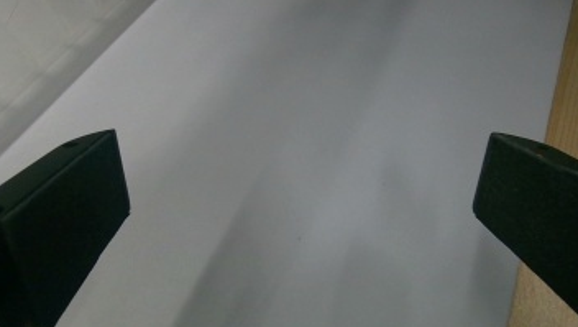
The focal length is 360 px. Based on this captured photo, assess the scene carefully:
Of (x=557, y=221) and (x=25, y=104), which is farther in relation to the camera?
(x=25, y=104)

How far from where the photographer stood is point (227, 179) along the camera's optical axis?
0.147m

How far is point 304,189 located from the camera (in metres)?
0.141

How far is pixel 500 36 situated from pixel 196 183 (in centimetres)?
16.1

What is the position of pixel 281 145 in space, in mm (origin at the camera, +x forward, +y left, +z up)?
(153, 3, 8)

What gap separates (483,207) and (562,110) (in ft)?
0.306

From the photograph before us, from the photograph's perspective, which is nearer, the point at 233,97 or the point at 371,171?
the point at 371,171

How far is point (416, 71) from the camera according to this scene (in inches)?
6.66

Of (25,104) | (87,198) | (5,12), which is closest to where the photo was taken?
(87,198)

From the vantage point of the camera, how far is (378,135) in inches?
5.98

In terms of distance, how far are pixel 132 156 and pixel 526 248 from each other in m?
0.146

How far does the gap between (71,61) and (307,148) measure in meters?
0.148

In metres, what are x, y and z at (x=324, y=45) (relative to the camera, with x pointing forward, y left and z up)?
(0.184, -0.018, 0.062)

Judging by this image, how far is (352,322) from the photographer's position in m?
0.115

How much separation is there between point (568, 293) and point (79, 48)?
238 mm

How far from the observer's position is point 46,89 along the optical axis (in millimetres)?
185

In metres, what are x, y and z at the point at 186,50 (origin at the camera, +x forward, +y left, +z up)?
(0.192, 0.057, 0.063)

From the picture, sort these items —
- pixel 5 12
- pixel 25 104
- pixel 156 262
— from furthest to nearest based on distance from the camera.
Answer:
pixel 25 104
pixel 5 12
pixel 156 262

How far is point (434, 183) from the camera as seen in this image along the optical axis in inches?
5.44

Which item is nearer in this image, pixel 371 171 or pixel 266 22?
pixel 371 171

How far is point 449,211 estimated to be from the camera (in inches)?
5.19

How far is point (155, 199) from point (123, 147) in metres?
0.034

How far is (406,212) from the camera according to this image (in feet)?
0.436
